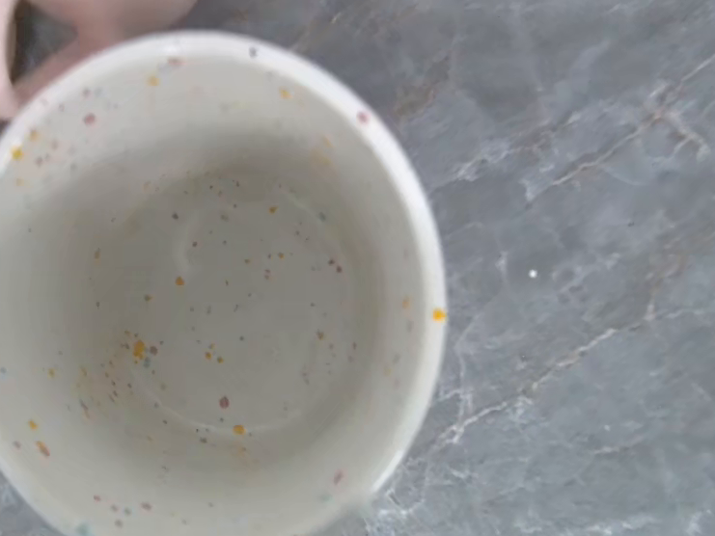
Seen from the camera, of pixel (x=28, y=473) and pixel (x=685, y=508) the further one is pixel (x=685, y=508).
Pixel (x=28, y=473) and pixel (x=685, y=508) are 0.178 m apart.
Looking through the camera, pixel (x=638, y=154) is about 0.219 m away.
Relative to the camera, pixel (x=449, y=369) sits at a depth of 0.210 m.
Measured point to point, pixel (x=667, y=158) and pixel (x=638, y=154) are 0.008 m apart.
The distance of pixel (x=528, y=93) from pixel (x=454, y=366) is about 0.081 m.
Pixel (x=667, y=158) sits 0.219 m from the camera.
